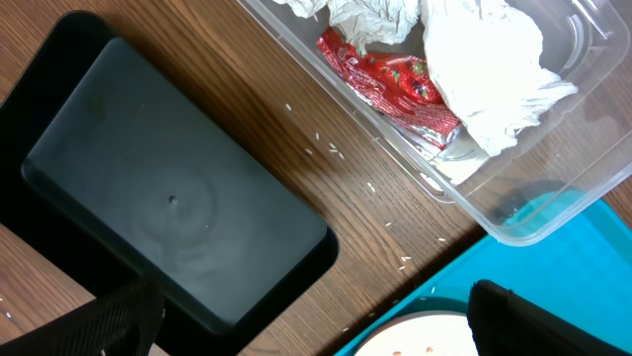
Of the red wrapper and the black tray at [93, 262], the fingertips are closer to the red wrapper.
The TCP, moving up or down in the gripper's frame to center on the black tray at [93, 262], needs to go 5.1 inches down.
